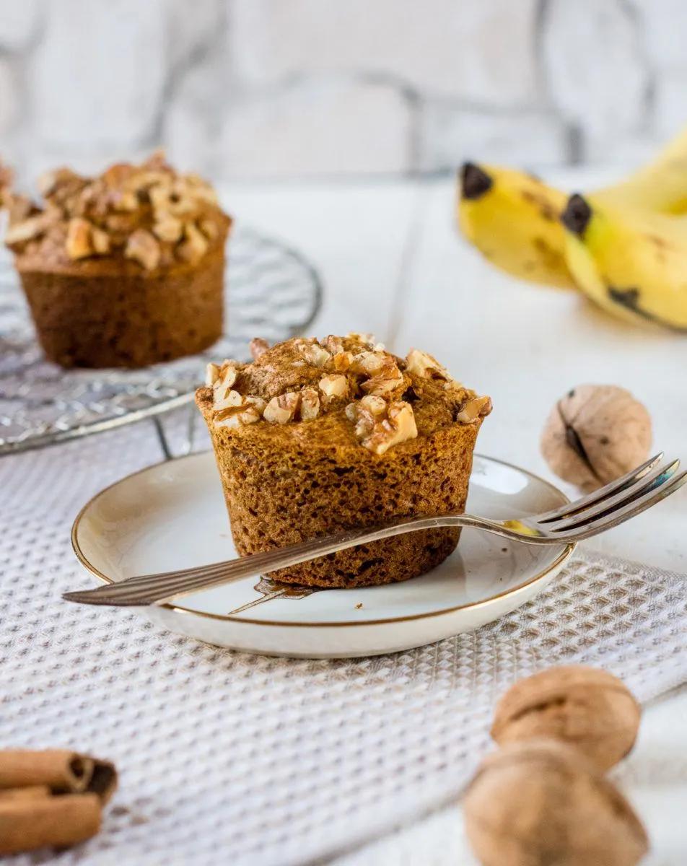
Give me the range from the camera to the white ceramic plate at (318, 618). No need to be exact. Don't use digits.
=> Forty-one centimetres.
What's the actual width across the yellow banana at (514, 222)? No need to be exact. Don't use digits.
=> Four centimetres.
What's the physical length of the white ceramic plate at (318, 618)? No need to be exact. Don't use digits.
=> Twelve centimetres.
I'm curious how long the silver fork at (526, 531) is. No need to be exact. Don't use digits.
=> Sixteen centimetres.
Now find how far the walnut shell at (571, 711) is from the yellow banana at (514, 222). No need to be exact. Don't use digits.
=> Thirty-five centimetres.
